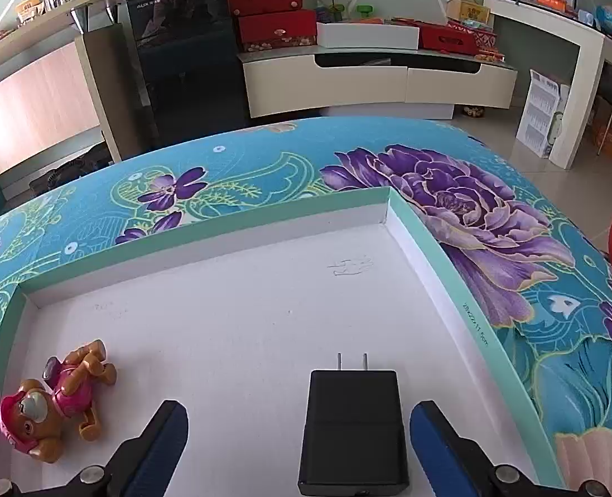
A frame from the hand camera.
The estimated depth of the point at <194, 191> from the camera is 29.5 centimeters.
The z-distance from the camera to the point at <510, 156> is 130.0 centimeters.
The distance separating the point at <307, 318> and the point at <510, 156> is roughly 151.0 centimeters.
